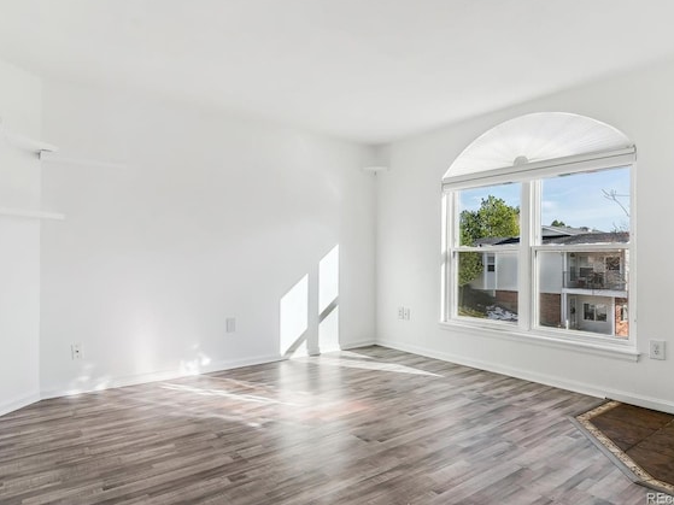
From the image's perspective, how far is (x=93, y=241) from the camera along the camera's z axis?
359 cm

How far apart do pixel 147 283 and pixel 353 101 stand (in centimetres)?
238

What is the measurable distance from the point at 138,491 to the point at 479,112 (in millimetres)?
3896

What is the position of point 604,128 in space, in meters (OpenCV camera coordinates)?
(2.09, -0.97, 3.46)

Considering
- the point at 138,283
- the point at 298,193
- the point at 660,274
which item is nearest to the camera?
the point at 660,274

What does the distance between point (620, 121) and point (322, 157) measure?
2838 millimetres

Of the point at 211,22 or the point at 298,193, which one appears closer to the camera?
the point at 211,22

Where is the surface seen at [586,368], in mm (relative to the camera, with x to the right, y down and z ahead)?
(2000, 927, 3563)

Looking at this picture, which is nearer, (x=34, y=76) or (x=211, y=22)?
(x=211, y=22)

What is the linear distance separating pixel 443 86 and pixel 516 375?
2.61 metres

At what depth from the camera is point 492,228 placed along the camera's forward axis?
4450 millimetres

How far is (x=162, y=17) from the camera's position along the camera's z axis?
2522 millimetres

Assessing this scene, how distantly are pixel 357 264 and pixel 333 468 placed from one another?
3.20m

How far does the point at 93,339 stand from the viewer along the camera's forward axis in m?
3.58

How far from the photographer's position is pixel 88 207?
357 cm

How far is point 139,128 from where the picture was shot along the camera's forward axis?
380 centimetres

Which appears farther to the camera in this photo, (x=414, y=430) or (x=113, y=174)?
(x=113, y=174)

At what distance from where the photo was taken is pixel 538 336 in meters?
3.91

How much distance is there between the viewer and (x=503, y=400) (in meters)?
3.41

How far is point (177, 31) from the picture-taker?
2.68 metres

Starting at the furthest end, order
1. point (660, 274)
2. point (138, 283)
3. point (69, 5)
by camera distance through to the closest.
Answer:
point (138, 283), point (660, 274), point (69, 5)

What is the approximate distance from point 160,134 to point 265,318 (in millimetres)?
2001

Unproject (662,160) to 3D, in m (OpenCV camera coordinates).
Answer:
(2.31, -0.65, 3.15)
